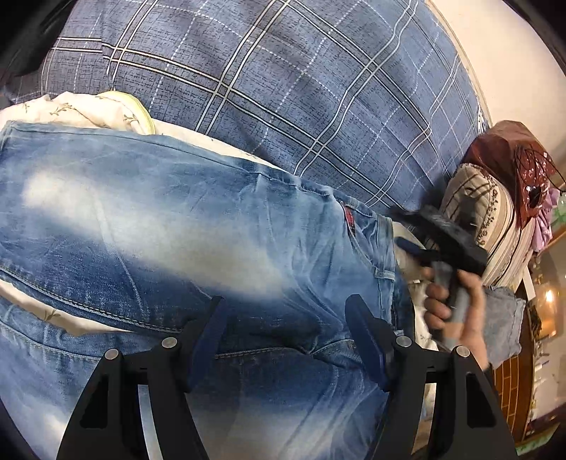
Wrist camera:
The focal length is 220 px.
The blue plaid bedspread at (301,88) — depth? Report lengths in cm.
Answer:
Approximately 18.7 cm
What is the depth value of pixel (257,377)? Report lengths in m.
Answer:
Approximately 0.121 m
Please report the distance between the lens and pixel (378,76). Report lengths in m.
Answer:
Approximately 0.191 m
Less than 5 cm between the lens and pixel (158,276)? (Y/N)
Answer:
N
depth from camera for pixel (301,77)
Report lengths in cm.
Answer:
Approximately 17.7 cm
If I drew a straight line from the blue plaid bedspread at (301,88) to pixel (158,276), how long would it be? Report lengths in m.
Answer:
Approximately 0.215 m
